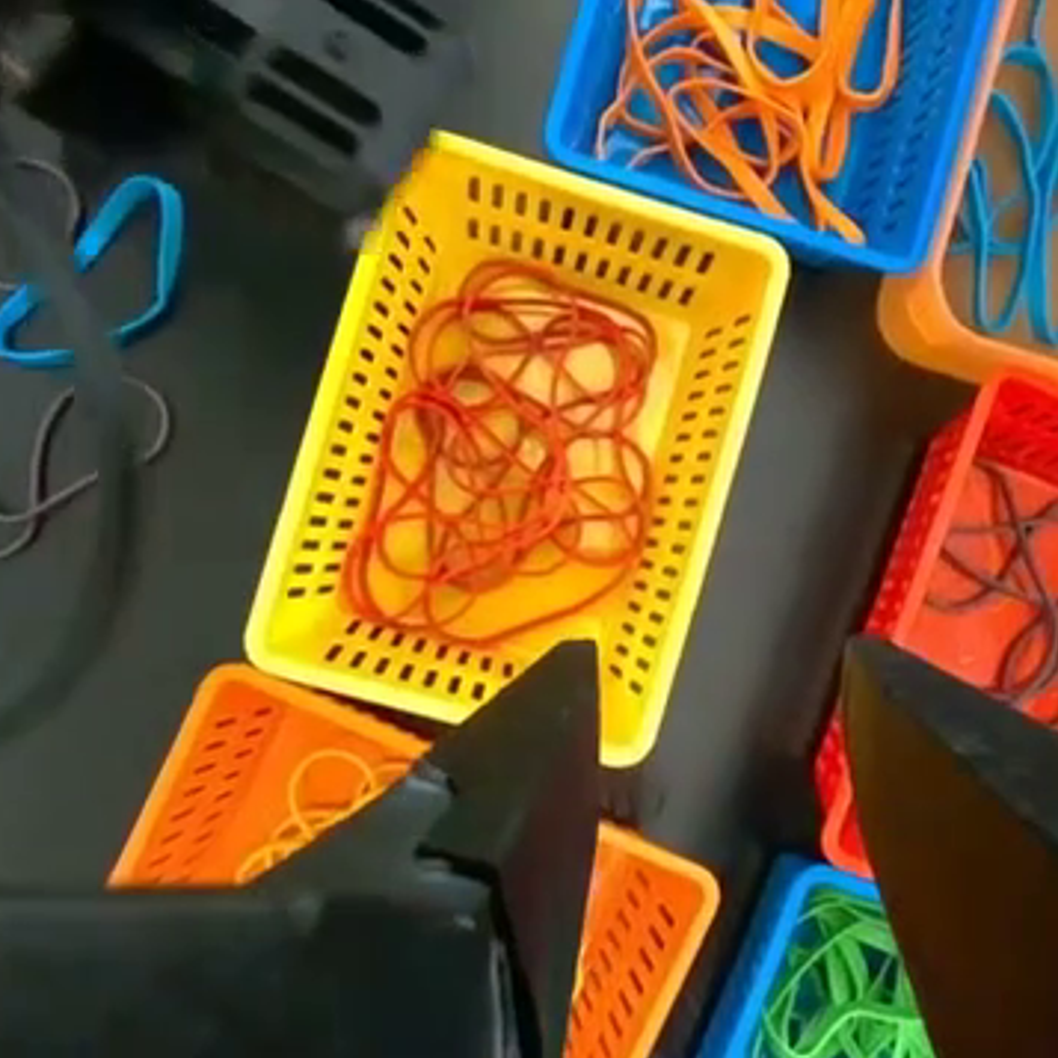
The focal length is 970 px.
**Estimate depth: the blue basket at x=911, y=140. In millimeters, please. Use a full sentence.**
The image puts the blue basket at x=911, y=140 at a depth of 294 millimetres.

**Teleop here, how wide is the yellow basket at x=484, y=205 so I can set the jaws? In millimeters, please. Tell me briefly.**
The yellow basket at x=484, y=205 measures 114 millimetres across.

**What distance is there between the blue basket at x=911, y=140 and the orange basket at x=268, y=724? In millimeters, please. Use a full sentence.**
The distance from the blue basket at x=911, y=140 to the orange basket at x=268, y=724 is 265 millimetres.

